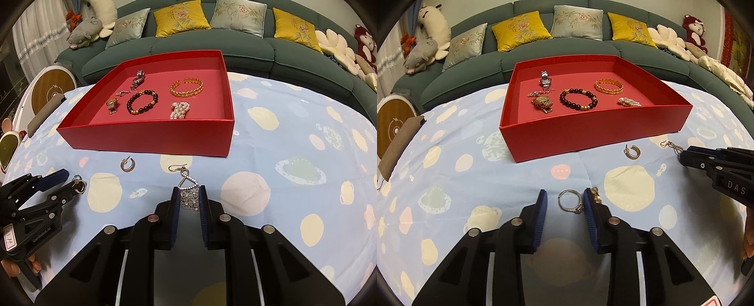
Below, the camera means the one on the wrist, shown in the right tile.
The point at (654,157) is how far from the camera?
147 millimetres
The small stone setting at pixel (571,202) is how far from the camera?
122 millimetres
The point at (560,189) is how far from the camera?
130 millimetres
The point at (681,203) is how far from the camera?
110 millimetres
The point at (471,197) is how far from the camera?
125 millimetres
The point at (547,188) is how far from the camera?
131 millimetres
